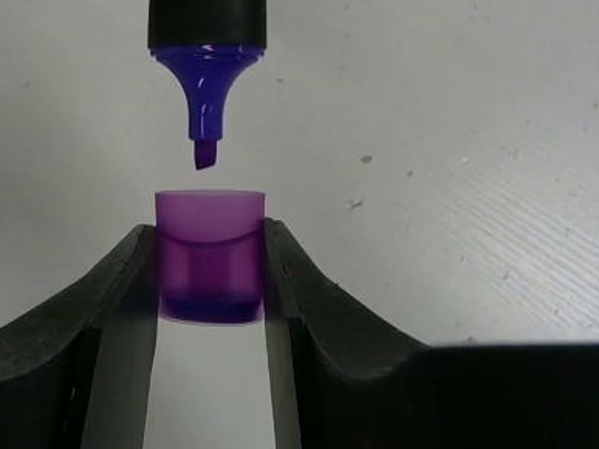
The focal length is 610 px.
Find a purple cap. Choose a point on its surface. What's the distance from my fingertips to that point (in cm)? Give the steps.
Where the fingertips would meet: pixel (212, 237), depth: about 14.9 cm
Purple cap: pixel (211, 237), depth: about 14.0 cm
Ahead = object depth - fingertip depth = 14.0 - 14.9 = -0.9 cm
Right of the fingertips: about 0.0 cm
Down from the fingertips: about -0.1 cm
Total distance = sqrt(ahead^2 + right^2 + down^2) = sqrt((-0.9)^2 + 0.0^2 + (-0.1)^2) = 0.9 cm
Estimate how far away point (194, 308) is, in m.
0.140
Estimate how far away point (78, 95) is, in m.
0.385
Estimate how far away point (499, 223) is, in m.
0.318
